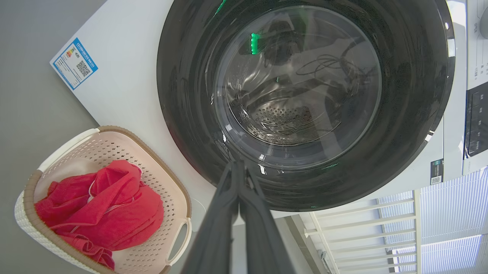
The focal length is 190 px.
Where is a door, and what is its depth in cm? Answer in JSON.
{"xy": [182, 94], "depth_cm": 32.7}
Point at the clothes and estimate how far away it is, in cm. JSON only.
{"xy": [107, 213], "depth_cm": 32.6}
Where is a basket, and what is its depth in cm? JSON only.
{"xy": [150, 154], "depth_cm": 41.2}
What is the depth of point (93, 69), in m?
0.365
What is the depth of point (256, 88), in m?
0.364
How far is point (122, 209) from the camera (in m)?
0.343
